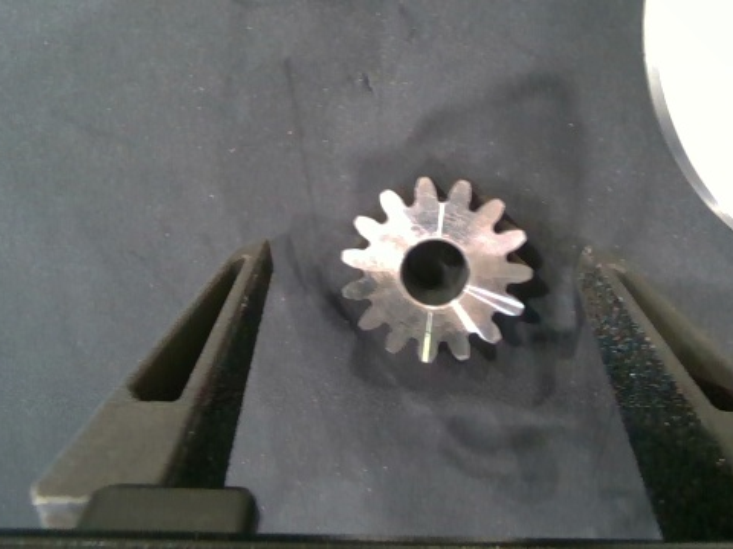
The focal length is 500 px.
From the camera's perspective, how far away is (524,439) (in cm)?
14.2

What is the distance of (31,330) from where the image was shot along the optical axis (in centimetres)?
15.5

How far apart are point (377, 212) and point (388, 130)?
0.86 inches

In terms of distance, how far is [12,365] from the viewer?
0.158m

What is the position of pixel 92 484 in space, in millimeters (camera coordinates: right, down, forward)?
(-35, 27, 64)

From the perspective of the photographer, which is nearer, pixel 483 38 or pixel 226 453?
pixel 226 453

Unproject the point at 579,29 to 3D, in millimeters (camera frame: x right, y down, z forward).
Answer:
(52, -60, 119)

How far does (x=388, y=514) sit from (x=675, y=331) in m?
0.102

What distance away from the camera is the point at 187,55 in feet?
0.437

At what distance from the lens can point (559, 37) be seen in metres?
0.120

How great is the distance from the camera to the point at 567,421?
0.139m

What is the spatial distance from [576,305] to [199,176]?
109 mm

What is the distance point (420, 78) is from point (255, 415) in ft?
0.352

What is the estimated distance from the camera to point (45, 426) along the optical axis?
0.529 feet

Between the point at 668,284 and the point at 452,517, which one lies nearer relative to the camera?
the point at 668,284

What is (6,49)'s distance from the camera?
139mm

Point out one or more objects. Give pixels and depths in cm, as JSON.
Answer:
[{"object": "loose gear", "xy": [434, 267], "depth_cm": 12.5}]

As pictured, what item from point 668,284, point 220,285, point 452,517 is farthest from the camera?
point 452,517
